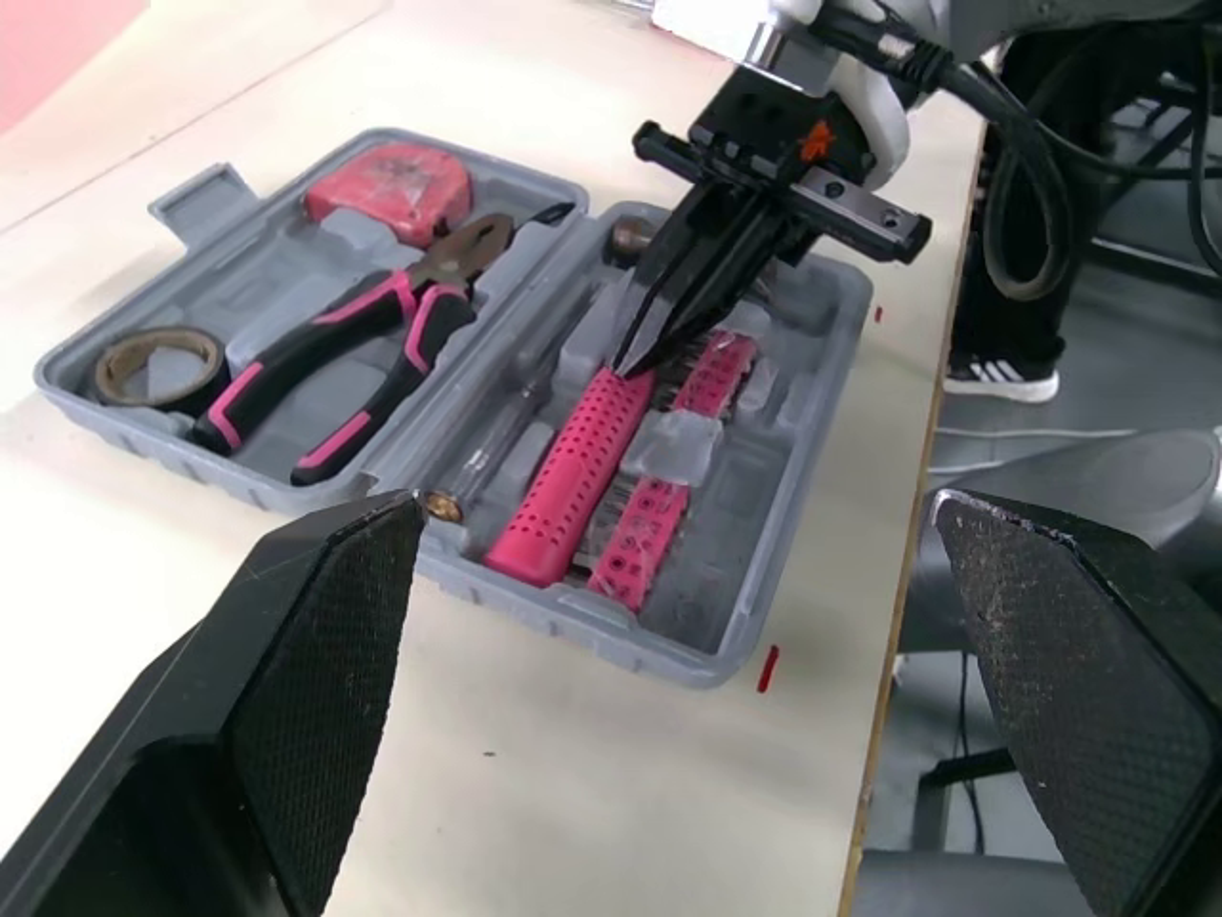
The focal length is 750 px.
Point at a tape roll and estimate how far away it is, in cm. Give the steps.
Pixel: (125, 358)
Endpoints: (99, 361), (230, 376)
Size in pixels = sqrt((230 - 99)^2 + (376 - 361)^2) = 132 px
Physical size: about 4.3 cm
Distance = focal length * physical size / size in pixels = 750 * 4.3 / 132 = 24.4 cm
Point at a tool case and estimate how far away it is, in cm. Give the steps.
Pixel: (260, 268)
Endpoints: (159, 276), (807, 490)
Size in pixels = sqrt((807 - 159)^2 + (490 - 276)^2) = 682 px
Physical size: about 24.6 cm
Distance = focal length * physical size / size in pixels = 750 * 24.6 / 682 = 27.1 cm
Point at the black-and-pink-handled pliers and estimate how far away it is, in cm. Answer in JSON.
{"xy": [426, 297], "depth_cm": 28.1}
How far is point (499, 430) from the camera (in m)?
0.253
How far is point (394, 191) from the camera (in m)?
0.322
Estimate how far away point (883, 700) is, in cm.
21.9
